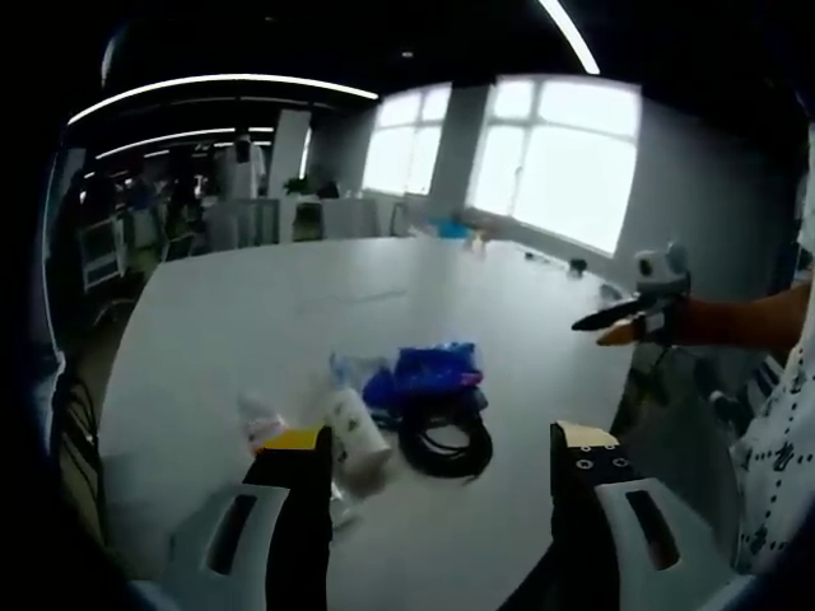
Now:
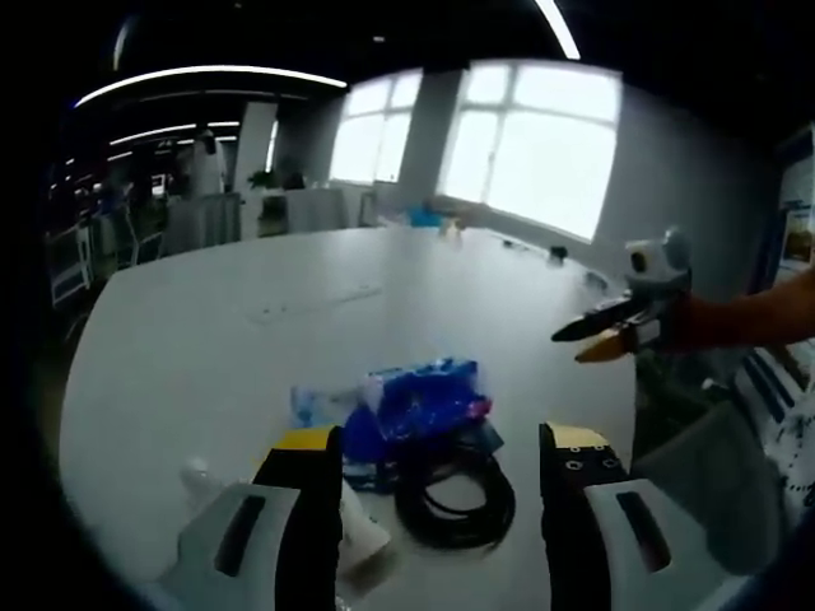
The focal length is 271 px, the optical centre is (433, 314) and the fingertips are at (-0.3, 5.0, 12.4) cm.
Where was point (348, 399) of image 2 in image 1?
[373, 364]
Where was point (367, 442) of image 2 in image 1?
[384, 394]
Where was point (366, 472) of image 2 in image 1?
[380, 414]
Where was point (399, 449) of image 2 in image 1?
[405, 401]
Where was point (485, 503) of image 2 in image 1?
[468, 445]
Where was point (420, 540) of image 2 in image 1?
[415, 468]
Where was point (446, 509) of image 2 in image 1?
[437, 445]
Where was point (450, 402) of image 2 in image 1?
[449, 372]
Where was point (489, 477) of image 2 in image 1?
[474, 428]
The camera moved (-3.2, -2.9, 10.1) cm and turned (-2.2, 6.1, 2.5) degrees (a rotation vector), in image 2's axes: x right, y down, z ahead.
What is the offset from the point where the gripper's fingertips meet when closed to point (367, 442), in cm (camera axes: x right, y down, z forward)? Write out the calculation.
Same point in image 1: (384, 394)
Lens distortion: too large to triangulate
Depth by eye ~ 23.9 cm
Right of the camera ~ -6.5 cm
Down from the camera ~ 12.5 cm
From the fingertips = (right, down, depth) - fingertips = (-6.5, 12.5, 23.9) - (-0.3, 5.0, 12.4) = (-6.2, 7.5, 11.5) cm
Between the fingers? no
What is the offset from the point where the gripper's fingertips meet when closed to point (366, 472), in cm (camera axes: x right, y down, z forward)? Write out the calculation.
Same point in image 1: (380, 414)
Lens distortion: too large to triangulate
Depth by eye ~ 21.4 cm
Right of the camera ~ -6.3 cm
Down from the camera ~ 14.6 cm
From the fingertips = (right, down, depth) - fingertips = (-6.3, 14.6, 21.4) - (-0.3, 5.0, 12.4) = (-6.0, 9.6, 9.0) cm
Between the fingers? no
